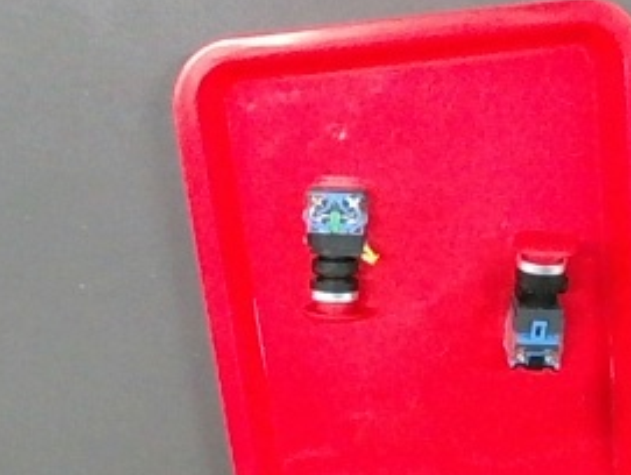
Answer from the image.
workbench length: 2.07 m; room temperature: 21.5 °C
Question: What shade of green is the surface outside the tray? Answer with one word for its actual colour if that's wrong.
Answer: Grey

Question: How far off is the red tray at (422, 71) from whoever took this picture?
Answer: 52.8 centimetres.

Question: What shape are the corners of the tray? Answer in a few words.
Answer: Smoothly rounded

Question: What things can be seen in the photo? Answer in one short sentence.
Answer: Two push-button switches lie in a red tray on a grey surface.

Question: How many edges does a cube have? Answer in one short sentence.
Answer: A cube has 12 edges.

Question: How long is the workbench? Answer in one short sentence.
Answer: The workbench is 2.07 m long.

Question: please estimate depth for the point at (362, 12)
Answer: 52.5 centimetres.

